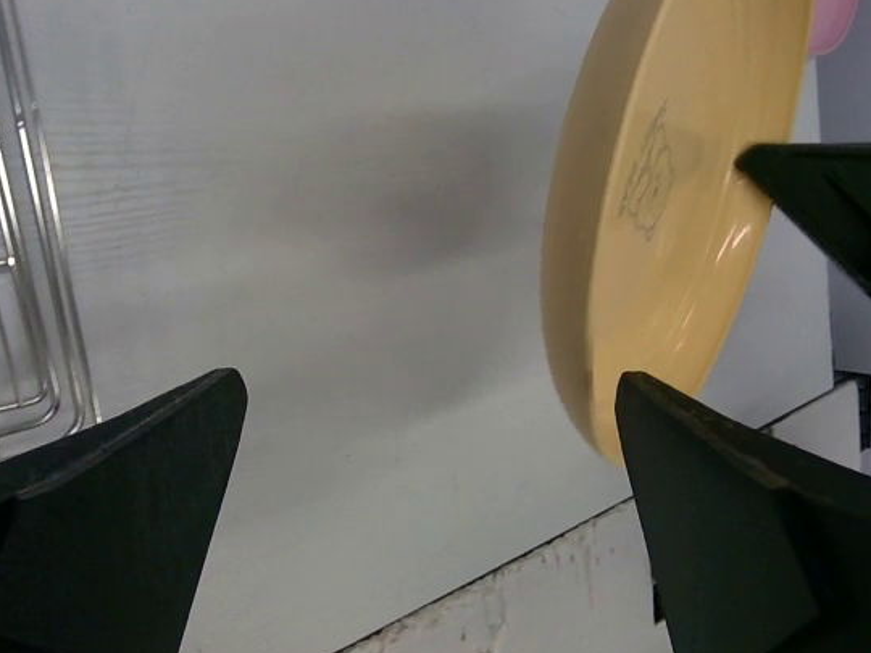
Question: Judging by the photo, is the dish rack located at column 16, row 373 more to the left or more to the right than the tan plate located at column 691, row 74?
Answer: Left

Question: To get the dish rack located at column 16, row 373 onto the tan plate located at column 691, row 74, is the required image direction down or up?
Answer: Up

